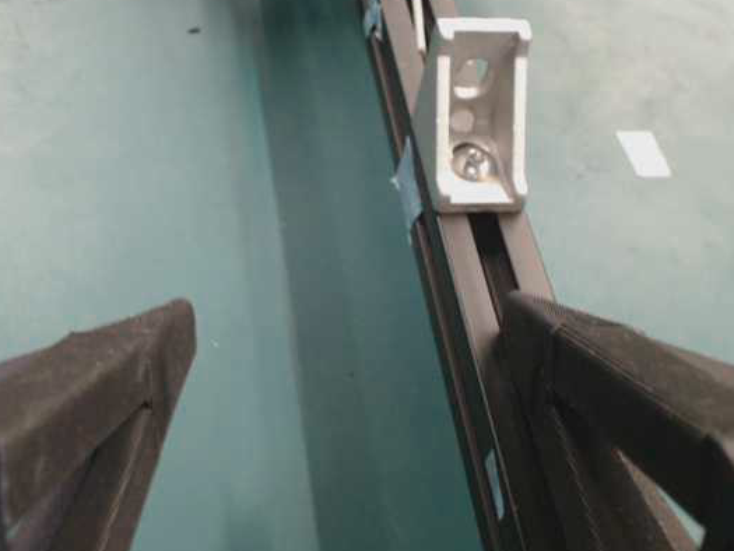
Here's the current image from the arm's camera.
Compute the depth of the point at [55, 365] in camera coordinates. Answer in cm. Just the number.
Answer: 11.7
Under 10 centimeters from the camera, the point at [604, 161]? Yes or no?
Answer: no
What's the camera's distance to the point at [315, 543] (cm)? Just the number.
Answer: 17.3
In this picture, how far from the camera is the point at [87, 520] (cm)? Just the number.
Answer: 12.6
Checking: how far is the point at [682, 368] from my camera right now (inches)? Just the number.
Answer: 4.7
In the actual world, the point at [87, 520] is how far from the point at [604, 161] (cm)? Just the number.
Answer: 17.8
